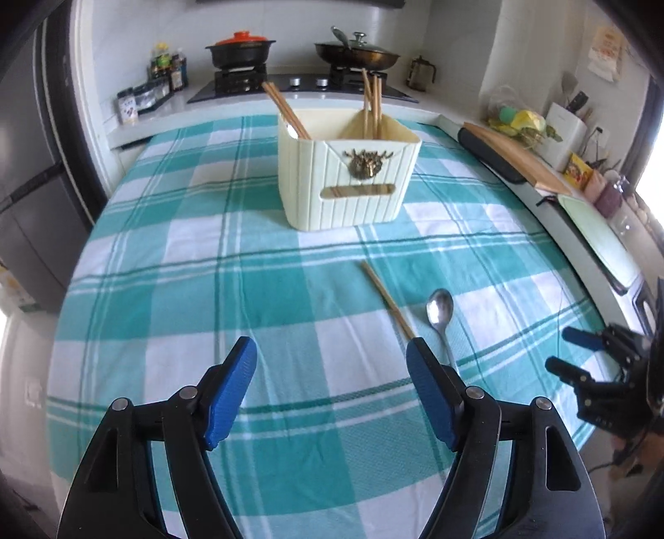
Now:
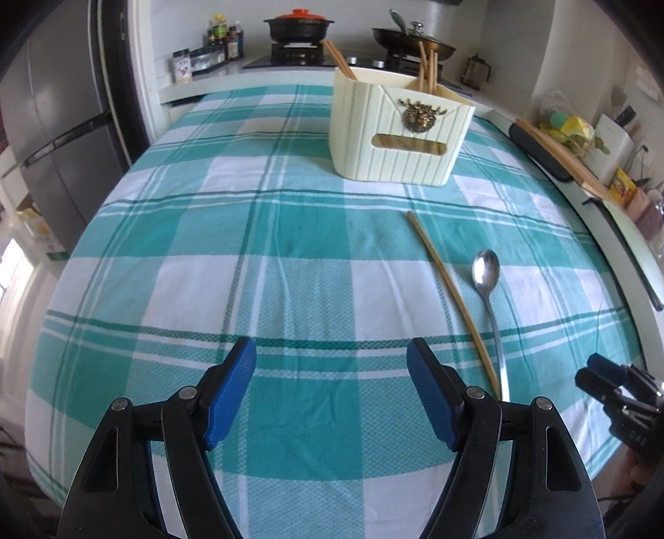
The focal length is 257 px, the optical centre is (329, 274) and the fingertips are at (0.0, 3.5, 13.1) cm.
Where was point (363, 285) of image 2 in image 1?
[329, 344]
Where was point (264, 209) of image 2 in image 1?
[228, 279]
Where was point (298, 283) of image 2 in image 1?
[272, 352]
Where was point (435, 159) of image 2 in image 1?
[384, 198]
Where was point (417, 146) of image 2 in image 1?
[365, 191]
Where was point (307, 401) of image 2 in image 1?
[299, 452]
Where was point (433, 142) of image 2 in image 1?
[381, 184]
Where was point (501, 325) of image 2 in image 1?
[458, 355]
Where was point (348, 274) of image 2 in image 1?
[314, 336]
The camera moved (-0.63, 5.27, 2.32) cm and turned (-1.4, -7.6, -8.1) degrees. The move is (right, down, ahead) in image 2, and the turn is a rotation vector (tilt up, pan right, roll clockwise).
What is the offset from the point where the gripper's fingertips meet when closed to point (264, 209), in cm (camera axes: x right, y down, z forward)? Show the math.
In image 1: (228, 279)
Lens distortion: small
Without the rotation = (228, 279) rotated by (1.4, 7.6, 8.1) degrees = (266, 261)
Parallax in y = 261 - 209 = 52 px
Pixels from centre = 261 - 274 = -13 px
Depth = (focal length * move down - pixels from centre * move ahead) / parallax = (257 * 5.27 - (-13) * 2.32) / 52 = (1354.39 - (-30.16)) / 52 = 1384.55 / 52 = 26.6 cm
Right of the camera: about -7.1 cm
Down from the camera: about -7.0 cm
Offset = (right, down, depth) - fingertips = (-7.1, -7.0, 26.6) - (0.0, 3.5, 13.1) = (-7.1, -10.5, 13.5) cm
Is that point where the fingertips would close? no
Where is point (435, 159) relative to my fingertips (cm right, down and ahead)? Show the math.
In image 1: (384, 198)
Lens distortion: too large to triangulate
Depth: about 27.6 cm
Right of the camera: about 13.1 cm
Down from the camera: about -14.3 cm
Offset = (right, down, depth) - fingertips = (13.1, -14.3, 27.6) - (0.0, 3.5, 13.1) = (13.1, -17.8, 14.5) cm
Is that point where the fingertips would close? no
